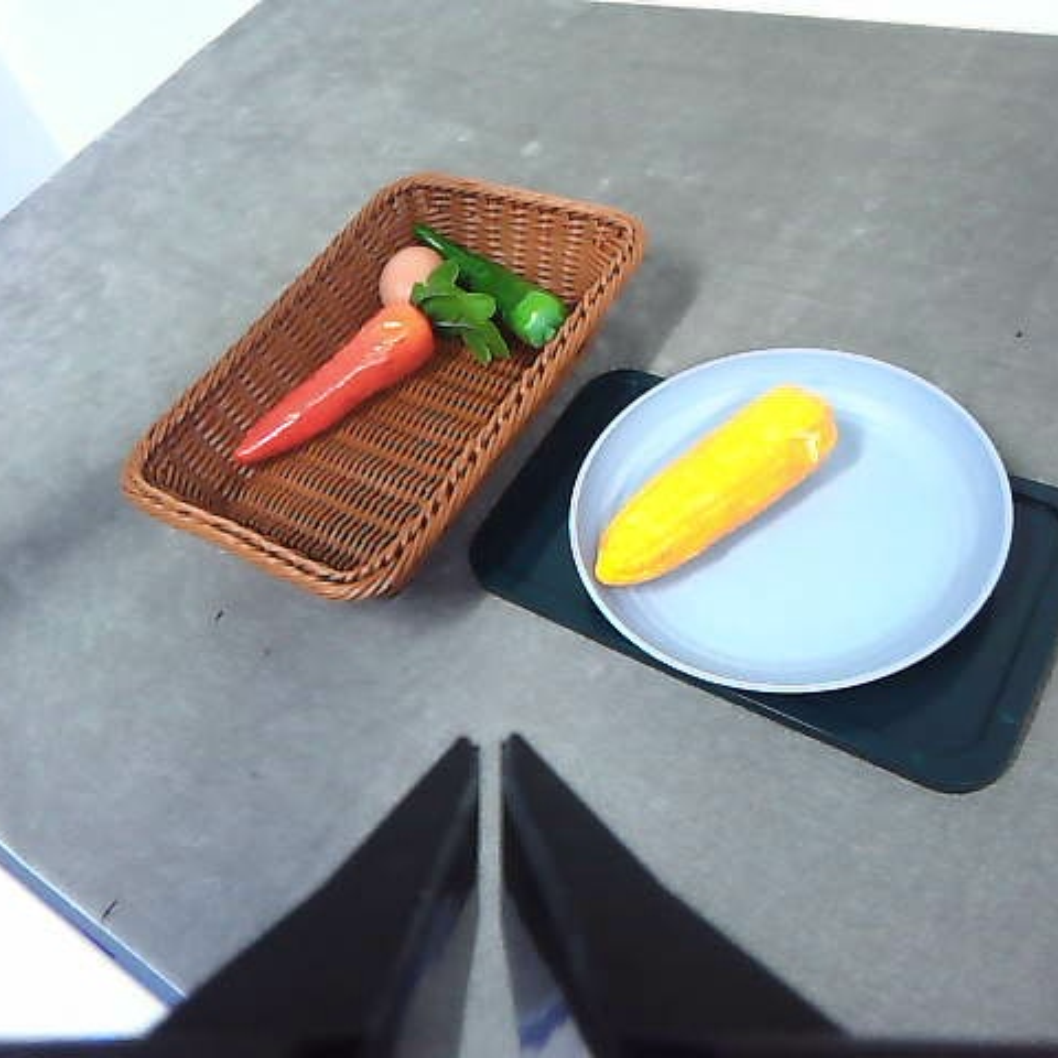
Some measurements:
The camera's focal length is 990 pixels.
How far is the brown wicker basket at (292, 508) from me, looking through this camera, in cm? It's 56.5 cm away.
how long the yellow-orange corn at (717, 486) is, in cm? around 13.7 cm
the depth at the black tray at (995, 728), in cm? Maybe 40.4 cm.
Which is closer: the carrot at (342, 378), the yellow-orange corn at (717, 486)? It's the yellow-orange corn.
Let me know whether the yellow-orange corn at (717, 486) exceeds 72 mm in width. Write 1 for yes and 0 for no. 0
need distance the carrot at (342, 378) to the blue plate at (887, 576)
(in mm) Looks like 308 mm.
